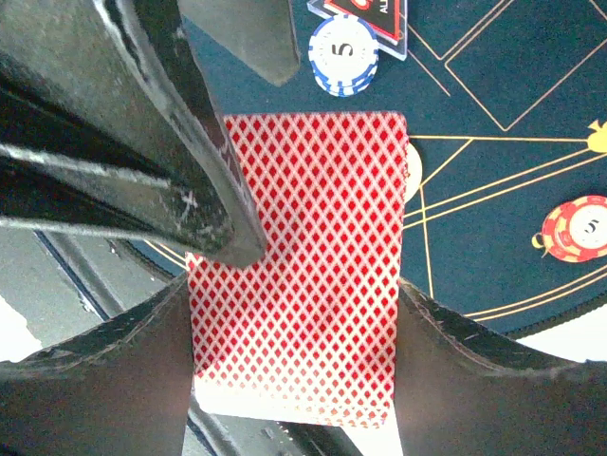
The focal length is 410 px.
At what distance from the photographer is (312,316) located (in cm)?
12.0

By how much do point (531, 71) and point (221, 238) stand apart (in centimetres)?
25.5

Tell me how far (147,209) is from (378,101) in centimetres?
21.6

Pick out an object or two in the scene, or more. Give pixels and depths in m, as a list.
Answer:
- orange-red chip [583, 228]: 0.264 m

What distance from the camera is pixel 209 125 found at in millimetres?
77

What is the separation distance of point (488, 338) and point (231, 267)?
0.07 meters

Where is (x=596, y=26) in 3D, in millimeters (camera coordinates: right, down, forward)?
(183, -126, 258)

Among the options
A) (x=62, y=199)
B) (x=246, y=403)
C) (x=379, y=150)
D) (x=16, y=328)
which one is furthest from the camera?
(x=16, y=328)

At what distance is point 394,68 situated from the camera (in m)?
0.27

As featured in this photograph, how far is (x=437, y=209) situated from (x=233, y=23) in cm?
18.6

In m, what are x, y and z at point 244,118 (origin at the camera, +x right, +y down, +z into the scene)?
(-0.016, -0.030, 0.110)

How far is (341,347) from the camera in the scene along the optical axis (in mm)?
121

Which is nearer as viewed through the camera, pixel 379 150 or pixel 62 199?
pixel 62 199

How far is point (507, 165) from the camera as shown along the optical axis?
0.27 meters

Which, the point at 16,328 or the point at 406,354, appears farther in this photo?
the point at 16,328

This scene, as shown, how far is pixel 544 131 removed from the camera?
0.27 metres

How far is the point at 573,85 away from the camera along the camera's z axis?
0.26m

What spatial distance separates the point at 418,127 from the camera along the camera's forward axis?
10.77 inches
